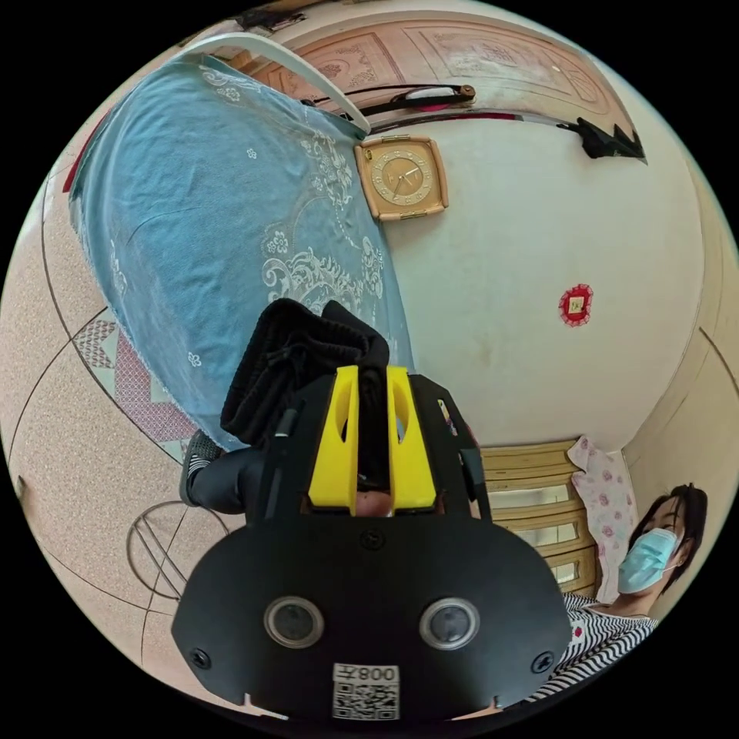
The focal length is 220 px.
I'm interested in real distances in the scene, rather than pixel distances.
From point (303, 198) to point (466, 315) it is 4.4 ft.
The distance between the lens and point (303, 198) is 1.5 ft.
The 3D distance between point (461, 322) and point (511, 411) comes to 4.0 ft.
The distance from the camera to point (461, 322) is 5.0 ft.
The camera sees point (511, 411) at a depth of 6.5 ft.
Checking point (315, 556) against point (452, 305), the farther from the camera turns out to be point (452, 305).
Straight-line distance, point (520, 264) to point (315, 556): 5.6 ft.
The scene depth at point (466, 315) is 4.8 ft.
